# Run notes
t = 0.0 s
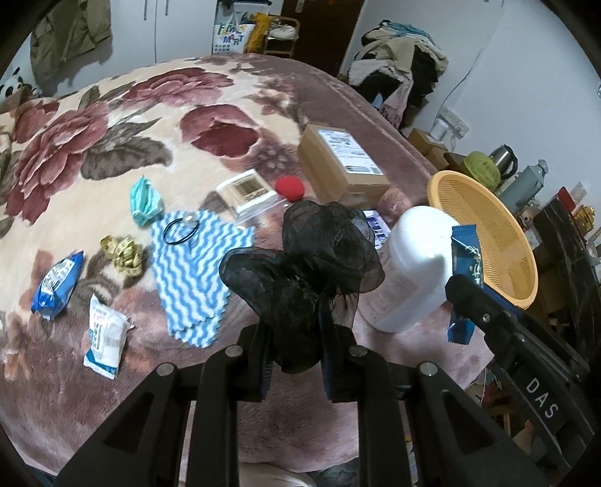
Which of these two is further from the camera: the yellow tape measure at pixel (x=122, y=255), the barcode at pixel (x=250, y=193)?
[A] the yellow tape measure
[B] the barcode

B

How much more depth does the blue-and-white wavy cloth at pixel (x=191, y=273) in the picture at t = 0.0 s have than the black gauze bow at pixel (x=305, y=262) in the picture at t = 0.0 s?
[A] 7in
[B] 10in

A

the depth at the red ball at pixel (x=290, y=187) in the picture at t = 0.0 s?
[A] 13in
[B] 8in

A

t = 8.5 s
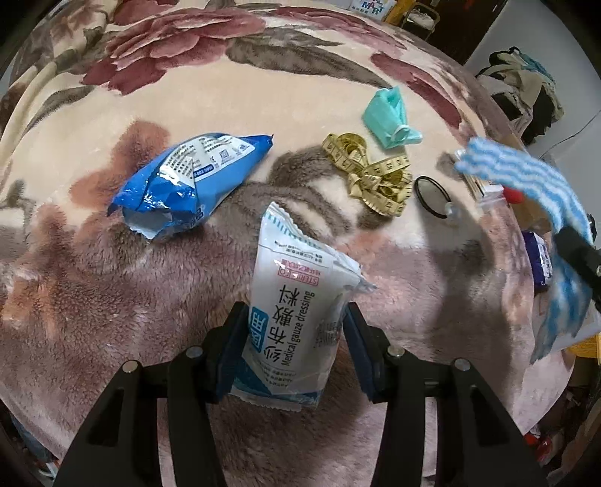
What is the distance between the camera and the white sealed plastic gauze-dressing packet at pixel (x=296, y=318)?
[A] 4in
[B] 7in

A

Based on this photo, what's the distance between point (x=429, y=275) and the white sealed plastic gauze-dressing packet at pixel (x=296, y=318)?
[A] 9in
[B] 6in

B

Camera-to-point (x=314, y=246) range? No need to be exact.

4in

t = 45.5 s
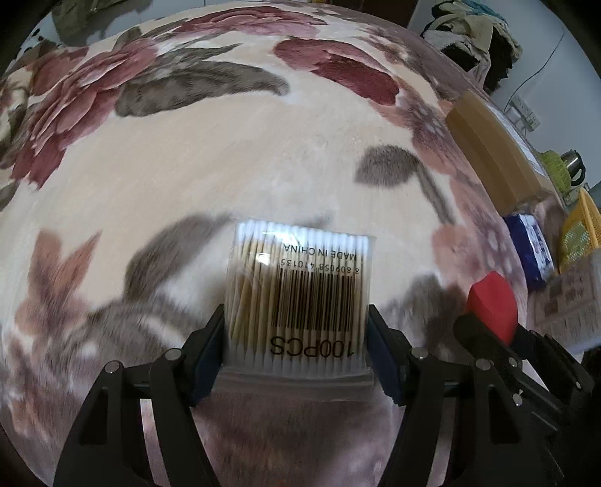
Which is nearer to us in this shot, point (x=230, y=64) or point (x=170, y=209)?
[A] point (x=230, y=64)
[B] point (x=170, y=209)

B

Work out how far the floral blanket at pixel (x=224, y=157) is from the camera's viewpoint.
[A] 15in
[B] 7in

B

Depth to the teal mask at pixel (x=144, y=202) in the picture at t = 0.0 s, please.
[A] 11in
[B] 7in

A

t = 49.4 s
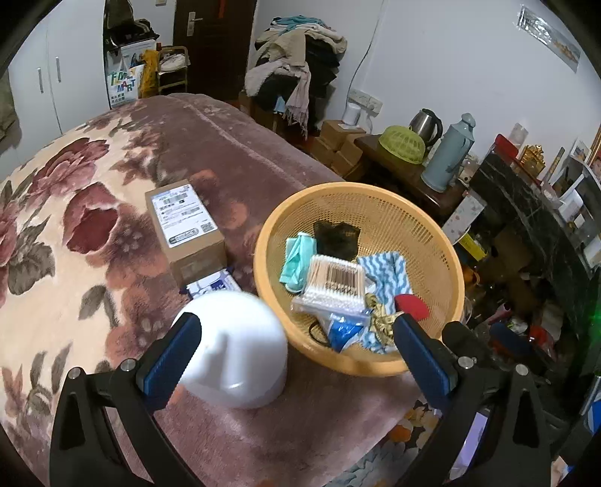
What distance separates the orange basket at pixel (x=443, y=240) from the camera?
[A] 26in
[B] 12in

B

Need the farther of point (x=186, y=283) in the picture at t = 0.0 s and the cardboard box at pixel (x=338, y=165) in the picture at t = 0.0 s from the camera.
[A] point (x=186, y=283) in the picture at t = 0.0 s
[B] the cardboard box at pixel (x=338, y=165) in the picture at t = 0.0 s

B

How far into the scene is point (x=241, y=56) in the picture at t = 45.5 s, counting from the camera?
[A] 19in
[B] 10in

B

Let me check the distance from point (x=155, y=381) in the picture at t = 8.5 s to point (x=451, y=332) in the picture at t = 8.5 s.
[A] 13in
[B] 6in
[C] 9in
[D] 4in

C

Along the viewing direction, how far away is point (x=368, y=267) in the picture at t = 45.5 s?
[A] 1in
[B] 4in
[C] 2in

B

